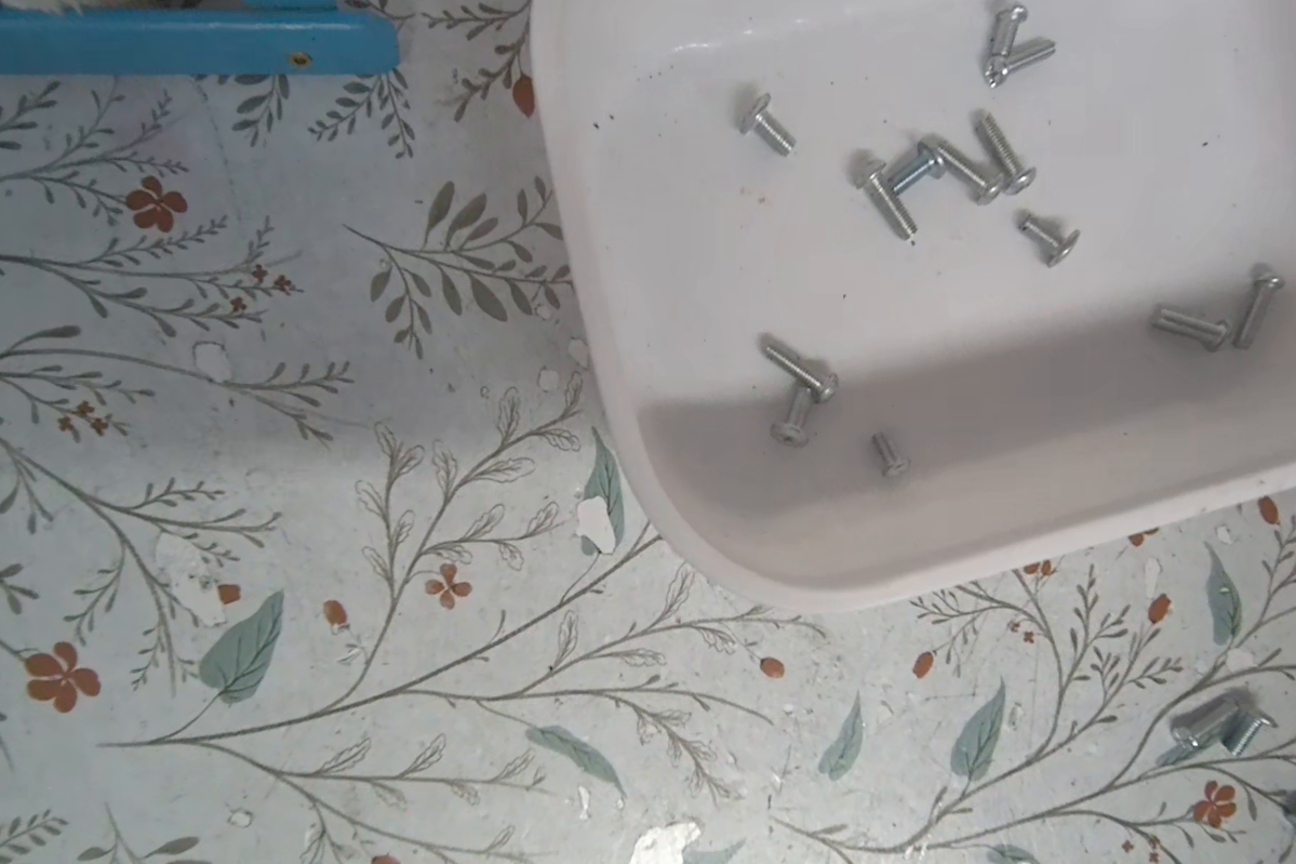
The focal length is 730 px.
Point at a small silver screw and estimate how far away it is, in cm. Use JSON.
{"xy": [1176, 322], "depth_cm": 23.1}
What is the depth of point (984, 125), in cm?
22.2
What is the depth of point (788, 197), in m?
0.219
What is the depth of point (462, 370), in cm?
21.5
